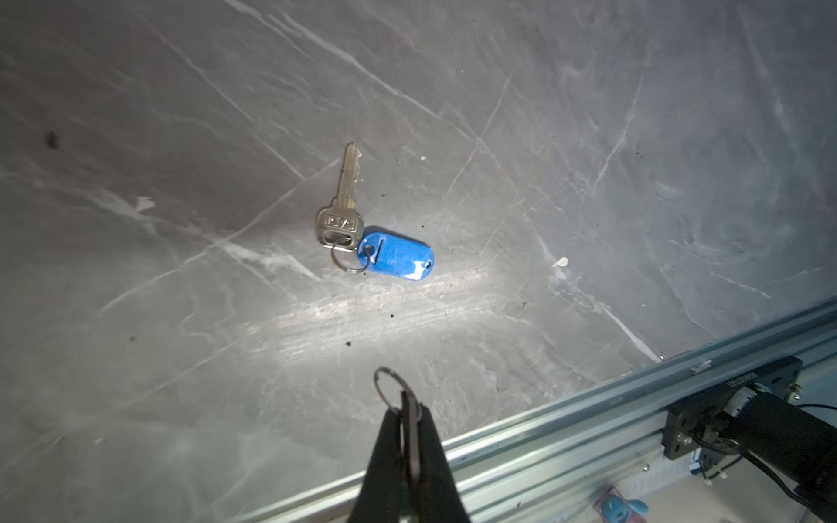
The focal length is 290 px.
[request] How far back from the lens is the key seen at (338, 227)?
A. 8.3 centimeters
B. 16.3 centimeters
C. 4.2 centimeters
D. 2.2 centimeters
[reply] B.
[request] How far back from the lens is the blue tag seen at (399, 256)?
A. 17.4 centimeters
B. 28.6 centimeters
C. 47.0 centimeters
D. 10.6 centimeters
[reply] A.
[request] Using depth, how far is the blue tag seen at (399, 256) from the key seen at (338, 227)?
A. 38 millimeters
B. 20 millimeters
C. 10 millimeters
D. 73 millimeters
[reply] A.
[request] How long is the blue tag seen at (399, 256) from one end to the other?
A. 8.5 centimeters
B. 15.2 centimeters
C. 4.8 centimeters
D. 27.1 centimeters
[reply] C.
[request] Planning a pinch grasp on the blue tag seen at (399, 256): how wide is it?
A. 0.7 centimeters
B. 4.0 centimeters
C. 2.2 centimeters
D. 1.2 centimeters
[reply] C.
